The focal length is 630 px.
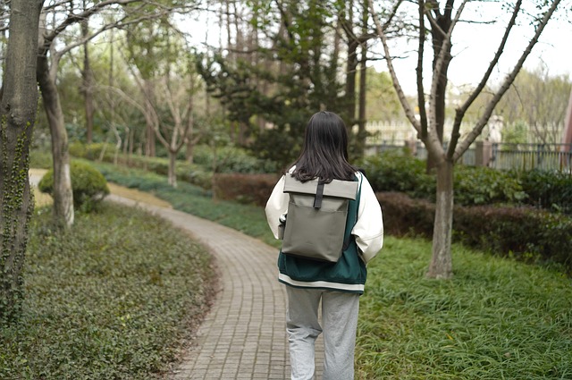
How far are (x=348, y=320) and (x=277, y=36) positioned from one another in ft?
39.3

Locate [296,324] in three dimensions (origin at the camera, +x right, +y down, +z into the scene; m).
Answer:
(0.06, 0.76, 3.54)

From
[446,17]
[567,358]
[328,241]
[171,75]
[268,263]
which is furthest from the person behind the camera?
[171,75]

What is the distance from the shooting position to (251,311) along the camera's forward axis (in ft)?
21.9

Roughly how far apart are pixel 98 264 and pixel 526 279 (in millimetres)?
5083

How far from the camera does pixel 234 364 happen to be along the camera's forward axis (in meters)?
4.94

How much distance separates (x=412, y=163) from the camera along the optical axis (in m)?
13.2

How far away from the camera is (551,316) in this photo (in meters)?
5.41

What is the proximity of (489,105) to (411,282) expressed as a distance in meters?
2.08

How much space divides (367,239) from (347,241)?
0.38ft

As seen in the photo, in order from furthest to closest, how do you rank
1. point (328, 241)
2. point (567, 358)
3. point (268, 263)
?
1. point (268, 263)
2. point (567, 358)
3. point (328, 241)

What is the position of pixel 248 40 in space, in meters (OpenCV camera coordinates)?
(-1.43, -5.74, 24.11)

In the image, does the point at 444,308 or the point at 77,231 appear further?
the point at 77,231

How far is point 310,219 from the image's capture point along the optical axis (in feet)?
10.6

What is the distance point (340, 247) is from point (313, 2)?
671 centimetres

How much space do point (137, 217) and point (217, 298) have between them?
641 cm

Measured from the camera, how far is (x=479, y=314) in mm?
5594

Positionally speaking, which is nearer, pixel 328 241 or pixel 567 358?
pixel 328 241

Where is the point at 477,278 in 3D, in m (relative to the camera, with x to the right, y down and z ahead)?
(2.16, 1.00, 7.05)

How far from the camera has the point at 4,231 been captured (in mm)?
4848

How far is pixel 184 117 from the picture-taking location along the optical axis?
25141mm

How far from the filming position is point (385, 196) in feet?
38.8

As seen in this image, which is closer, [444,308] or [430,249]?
[444,308]
